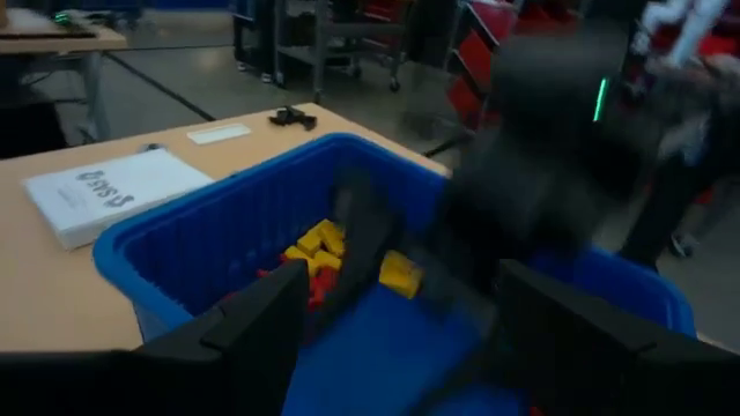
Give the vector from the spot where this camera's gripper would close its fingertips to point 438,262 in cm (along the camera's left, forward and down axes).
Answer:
(-2.8, 10.8, 1.1)

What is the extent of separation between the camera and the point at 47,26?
175.7 centimetres

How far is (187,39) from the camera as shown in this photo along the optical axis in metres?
4.253

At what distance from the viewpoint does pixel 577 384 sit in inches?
2.85

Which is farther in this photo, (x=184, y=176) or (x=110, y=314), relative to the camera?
(x=184, y=176)

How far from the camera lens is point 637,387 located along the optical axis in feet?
0.192

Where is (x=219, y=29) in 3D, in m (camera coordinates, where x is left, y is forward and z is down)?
(1.909, 4.616, -2.263)

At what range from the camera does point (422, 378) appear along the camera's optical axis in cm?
53.1

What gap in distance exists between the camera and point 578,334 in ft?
0.236

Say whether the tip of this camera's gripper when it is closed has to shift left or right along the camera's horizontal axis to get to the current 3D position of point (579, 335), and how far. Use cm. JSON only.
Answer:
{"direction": "right", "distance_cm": 3.0}

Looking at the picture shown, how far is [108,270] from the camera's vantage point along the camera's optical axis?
1.089 ft

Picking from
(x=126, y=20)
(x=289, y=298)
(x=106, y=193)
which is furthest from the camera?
(x=126, y=20)

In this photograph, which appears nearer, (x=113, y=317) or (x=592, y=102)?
(x=592, y=102)

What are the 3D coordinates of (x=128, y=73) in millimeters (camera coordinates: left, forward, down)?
(2192, 3330, -1241)

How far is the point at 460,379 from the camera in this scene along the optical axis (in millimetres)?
190

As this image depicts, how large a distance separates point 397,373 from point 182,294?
310 millimetres

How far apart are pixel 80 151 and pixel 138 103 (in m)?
2.330

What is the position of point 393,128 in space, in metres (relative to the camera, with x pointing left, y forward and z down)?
(-0.178, 3.166, -0.697)

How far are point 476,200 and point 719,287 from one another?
258.8 centimetres

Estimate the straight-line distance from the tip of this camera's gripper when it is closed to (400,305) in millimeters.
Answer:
544

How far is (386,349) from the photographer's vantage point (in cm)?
56.0

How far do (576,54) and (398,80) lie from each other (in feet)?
14.394

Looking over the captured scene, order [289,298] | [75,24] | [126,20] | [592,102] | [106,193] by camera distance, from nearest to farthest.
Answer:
1. [289,298]
2. [592,102]
3. [106,193]
4. [75,24]
5. [126,20]

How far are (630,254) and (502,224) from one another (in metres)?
0.462

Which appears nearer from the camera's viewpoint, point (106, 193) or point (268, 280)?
point (268, 280)

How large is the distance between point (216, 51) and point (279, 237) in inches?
177.48

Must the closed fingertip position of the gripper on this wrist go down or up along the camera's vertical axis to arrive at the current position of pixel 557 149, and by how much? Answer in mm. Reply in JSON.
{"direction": "up", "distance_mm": 53}
